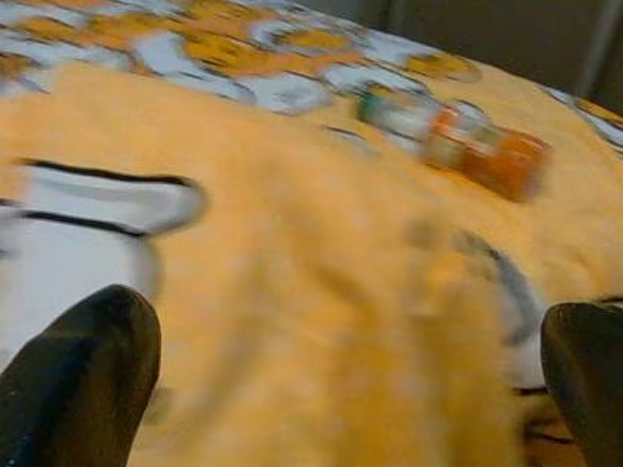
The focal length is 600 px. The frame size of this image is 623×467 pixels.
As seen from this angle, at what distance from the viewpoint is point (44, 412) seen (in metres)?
0.064

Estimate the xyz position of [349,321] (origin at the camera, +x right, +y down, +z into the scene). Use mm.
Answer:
(21, 48, 318)

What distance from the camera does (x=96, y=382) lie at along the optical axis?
7.4 cm

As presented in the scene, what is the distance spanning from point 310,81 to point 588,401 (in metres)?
0.658

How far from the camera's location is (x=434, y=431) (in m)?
0.311

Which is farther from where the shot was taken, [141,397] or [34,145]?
[34,145]

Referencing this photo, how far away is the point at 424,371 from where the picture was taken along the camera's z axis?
0.316 meters

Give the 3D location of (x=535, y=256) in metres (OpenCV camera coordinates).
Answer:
(0.164, 0.018, 0.432)

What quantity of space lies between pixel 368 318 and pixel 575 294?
0.199 m

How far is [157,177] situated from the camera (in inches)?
14.48

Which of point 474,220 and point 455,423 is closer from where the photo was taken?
point 455,423

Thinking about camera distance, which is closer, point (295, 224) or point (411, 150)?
point (295, 224)

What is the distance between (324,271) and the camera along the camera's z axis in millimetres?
330

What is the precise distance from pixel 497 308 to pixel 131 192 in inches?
9.07

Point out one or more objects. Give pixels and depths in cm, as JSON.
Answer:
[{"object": "orange label", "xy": [463, 133], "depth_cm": 53.4}]

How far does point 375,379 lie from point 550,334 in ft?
0.699

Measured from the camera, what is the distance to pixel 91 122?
413mm

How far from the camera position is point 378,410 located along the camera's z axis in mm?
302
